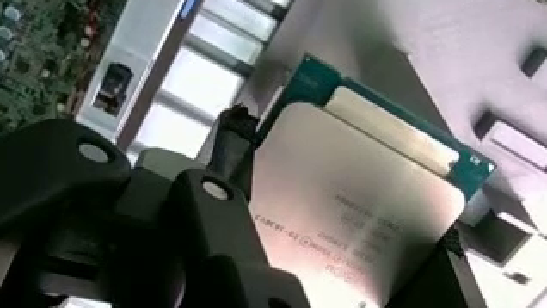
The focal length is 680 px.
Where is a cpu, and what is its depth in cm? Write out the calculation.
Location: (363, 197)
Edge pixels: (259, 144), (425, 257)
Size in the image = √((425 − 259)² + (257 − 144)²) = 201 px
Real size ≈ 4.4 cm
Distance = focal length × real size ÷ size in the image = 680 × 4.4 ÷ 201 = 14.9 cm
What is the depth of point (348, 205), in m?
0.150
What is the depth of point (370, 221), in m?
0.150
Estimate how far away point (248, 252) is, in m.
0.104
